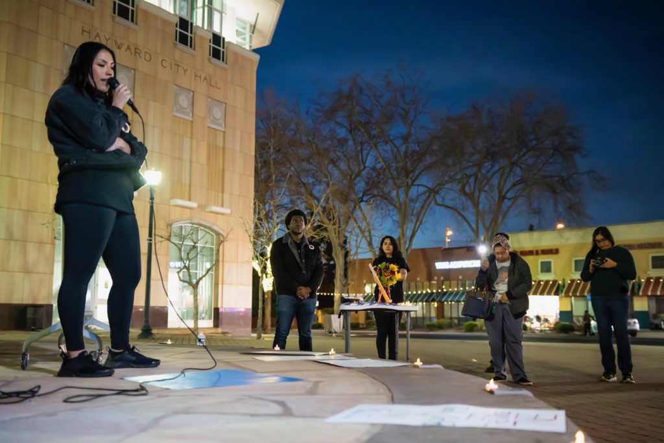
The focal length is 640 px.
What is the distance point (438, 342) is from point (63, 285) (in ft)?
62.9

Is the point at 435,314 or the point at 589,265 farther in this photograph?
the point at 435,314

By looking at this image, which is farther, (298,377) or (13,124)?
(13,124)

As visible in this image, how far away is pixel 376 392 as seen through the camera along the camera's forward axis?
11.0 feet

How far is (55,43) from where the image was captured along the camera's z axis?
934 inches

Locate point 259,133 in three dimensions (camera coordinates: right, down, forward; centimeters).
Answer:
(-435, -526, 3856)

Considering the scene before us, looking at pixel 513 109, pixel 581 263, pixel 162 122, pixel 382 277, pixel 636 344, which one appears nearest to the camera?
pixel 382 277

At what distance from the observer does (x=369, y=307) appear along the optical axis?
8.02m

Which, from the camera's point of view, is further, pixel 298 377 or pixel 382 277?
pixel 382 277

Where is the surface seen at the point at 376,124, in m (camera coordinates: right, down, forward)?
(2.35, -5.16, 34.00)

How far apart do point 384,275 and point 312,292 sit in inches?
63.6

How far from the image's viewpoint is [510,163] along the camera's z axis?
34125 mm

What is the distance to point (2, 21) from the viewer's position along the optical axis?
22.2 m

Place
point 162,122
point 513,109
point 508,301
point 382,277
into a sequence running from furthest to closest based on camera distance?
1. point 513,109
2. point 162,122
3. point 382,277
4. point 508,301

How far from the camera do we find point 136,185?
4.42 m

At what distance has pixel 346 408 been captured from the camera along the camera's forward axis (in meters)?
2.87

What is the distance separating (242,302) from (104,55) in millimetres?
27426

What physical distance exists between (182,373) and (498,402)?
2043mm

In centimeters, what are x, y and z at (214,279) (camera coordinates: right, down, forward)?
(-549, 274, 3011)

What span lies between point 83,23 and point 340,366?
78.4ft

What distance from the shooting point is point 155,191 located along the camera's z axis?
2697cm

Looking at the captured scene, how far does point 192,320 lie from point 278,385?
26.7 meters

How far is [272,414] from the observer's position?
8.95ft
